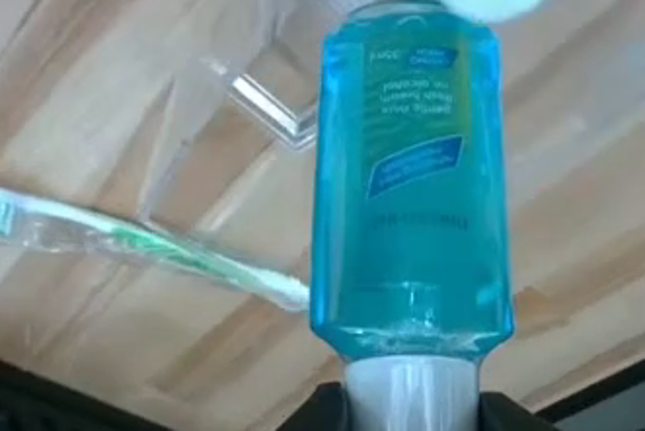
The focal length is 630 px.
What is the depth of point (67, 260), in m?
0.266
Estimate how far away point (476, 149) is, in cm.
11.0
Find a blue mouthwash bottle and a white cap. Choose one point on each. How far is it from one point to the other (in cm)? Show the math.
Blue mouthwash bottle: at (410, 313), depth ≈ 10.0 cm
White cap: at (414, 394), depth ≈ 9.9 cm
Difference across the image ≈ 1.3 cm
Depth difference = 10.0 - 9.9 = 0.1 cm
Straight-line distance = √(difference across the image² + depth difference²) = √(1.3² + 0.1²) = 1.3 cm
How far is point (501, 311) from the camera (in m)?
0.105
